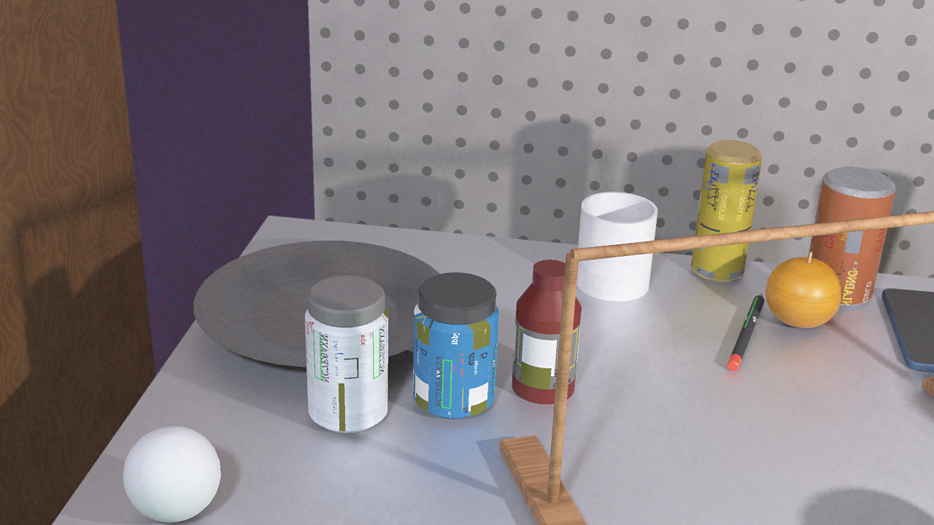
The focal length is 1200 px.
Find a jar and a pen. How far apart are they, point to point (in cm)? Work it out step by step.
Jar: pixel (455, 345), depth ≈ 92.6 cm
Pen: pixel (746, 333), depth ≈ 108.1 cm
Difference across the image ≈ 26.1 cm
Depth difference = 108.1 − 92.6 = 15.5 cm
Distance = √(difference across the image² + depth difference²) = √(26.1² + 15.5²) = 30.4 cm
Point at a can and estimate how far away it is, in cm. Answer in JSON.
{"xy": [857, 247], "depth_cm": 111.7}
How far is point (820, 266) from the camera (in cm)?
109.0
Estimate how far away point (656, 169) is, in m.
1.440
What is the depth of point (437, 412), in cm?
95.8
